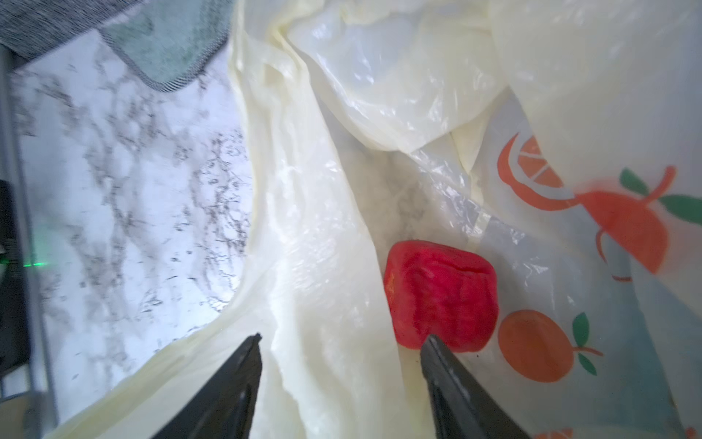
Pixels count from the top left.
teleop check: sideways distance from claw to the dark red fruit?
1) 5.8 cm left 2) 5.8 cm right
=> 2) 5.8 cm right
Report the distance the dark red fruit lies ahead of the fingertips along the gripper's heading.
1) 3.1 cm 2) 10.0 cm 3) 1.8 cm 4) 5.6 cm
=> 4) 5.6 cm
